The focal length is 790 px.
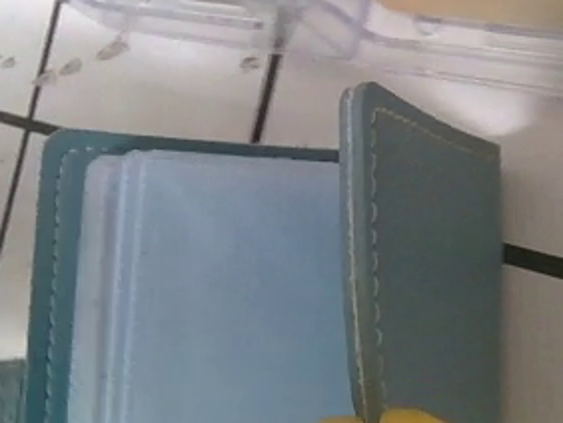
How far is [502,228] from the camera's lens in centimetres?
15.4

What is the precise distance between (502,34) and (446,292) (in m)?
0.066

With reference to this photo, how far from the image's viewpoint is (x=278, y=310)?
0.116 metres

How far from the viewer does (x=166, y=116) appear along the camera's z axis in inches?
8.79

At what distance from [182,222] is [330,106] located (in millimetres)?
68

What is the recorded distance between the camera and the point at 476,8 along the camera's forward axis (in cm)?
15.6

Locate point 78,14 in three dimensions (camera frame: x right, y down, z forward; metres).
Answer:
(-0.064, -0.063, 0.254)

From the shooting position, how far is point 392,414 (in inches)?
3.53

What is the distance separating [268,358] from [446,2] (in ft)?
0.277

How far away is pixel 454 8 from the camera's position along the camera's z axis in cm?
16.0

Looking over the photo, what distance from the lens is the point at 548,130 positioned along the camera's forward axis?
0.152 meters

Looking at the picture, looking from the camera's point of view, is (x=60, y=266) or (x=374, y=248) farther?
(x=60, y=266)

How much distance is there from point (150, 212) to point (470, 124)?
0.070 metres

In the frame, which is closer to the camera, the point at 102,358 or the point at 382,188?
the point at 382,188

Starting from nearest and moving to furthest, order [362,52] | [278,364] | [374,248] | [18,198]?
1. [374,248]
2. [278,364]
3. [362,52]
4. [18,198]

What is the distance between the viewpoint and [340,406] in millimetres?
106

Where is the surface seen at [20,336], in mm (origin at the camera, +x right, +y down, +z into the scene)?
(-80, 38, 255)
